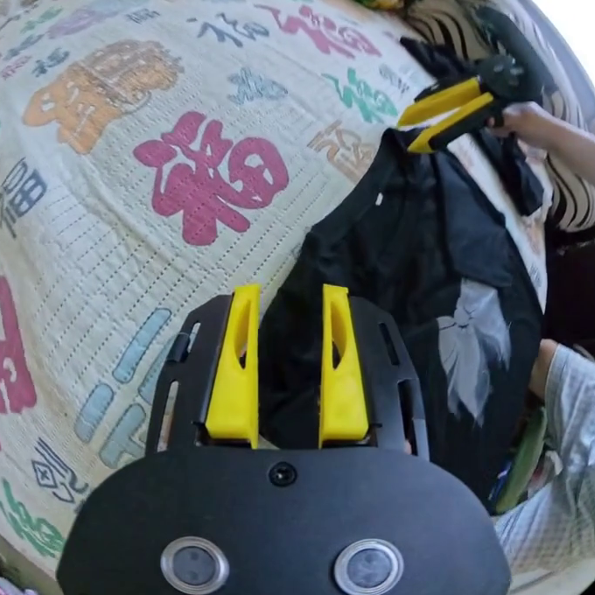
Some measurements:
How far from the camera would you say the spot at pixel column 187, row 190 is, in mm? I'd estimate 177 millimetres.
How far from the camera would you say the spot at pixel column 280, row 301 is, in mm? I'd estimate 195 millimetres.
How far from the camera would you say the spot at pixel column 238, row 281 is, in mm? I'd estimate 184 millimetres.
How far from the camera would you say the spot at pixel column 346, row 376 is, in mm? I'd estimate 78 millimetres.
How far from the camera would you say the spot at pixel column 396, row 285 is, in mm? I'd estimate 244 millimetres.
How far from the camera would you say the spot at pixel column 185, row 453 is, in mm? I'd estimate 50 millimetres.
